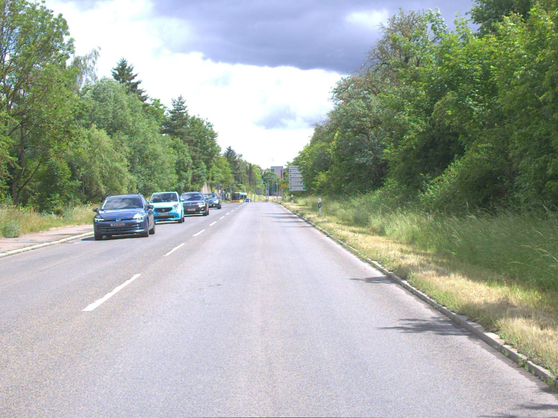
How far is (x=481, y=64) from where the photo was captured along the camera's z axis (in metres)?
39.6

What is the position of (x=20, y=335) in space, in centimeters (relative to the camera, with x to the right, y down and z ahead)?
(-270, 131, 1249)

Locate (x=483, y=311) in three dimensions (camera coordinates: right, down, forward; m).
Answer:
(2.30, 1.14, 13.44)

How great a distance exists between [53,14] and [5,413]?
51.8 m

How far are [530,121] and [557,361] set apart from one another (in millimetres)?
24079

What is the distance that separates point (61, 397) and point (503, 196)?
95.2 feet

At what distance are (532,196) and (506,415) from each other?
23205mm

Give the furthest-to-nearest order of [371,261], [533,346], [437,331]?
[371,261], [437,331], [533,346]

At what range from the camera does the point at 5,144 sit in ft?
173

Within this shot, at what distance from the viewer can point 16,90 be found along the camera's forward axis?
6019 cm

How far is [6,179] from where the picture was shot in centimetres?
5305

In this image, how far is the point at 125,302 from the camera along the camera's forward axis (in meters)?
15.7

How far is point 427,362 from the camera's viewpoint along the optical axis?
10628 millimetres

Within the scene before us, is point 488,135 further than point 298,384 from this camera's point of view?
Yes

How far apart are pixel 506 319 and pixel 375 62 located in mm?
55080

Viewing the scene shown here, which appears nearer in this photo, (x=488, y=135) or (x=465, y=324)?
(x=465, y=324)

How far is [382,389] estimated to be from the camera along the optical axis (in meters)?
9.24

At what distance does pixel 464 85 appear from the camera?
40561 millimetres

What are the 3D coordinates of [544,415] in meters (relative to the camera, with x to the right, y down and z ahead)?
(1.83, 1.41, 8.24)

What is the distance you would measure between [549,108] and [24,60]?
36.3m

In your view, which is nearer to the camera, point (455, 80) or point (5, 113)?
point (455, 80)

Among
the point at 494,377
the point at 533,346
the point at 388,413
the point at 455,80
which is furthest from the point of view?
the point at 455,80

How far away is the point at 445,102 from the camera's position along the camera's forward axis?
4807cm
